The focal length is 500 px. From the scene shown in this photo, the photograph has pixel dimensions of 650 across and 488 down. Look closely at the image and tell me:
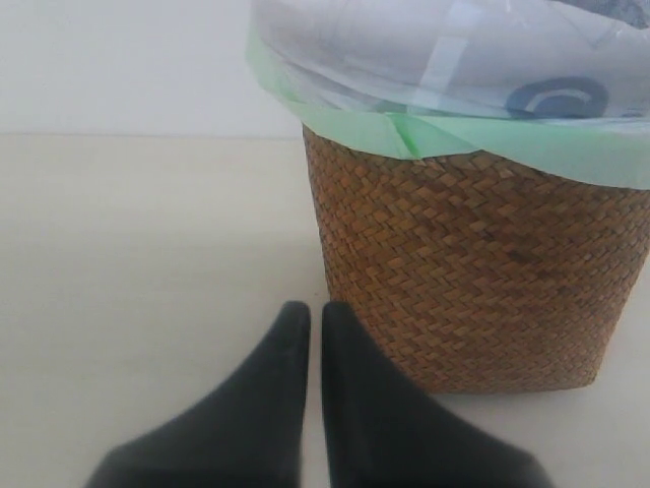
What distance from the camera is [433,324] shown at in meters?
0.290

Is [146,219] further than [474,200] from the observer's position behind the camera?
Yes

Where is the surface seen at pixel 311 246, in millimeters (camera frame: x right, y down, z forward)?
(-11, 25, 481)

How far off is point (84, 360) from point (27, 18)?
44.8cm

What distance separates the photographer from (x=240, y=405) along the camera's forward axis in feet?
0.232

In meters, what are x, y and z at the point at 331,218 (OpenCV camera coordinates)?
(0.005, -0.002, 0.295)

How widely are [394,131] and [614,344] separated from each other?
11.48 inches

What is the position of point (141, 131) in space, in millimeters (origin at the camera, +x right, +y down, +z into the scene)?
(-244, -120, 678)

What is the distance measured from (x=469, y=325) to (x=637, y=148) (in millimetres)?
129

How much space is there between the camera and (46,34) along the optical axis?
60.5 centimetres

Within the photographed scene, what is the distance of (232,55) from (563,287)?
492mm

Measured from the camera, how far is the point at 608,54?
0.165 m

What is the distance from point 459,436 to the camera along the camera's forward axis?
0.206 feet

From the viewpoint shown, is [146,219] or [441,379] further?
[146,219]

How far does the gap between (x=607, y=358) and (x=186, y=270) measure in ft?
1.130

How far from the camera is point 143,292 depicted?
16.62 inches

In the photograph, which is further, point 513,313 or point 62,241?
point 62,241

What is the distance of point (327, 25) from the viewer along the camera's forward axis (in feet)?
0.644

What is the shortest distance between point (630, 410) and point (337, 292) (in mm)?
207

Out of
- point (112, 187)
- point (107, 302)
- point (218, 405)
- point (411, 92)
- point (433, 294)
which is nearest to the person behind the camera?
point (218, 405)

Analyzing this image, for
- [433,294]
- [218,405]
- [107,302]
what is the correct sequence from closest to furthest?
1. [218,405]
2. [433,294]
3. [107,302]

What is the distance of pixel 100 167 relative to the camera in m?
0.616

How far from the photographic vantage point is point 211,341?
377mm
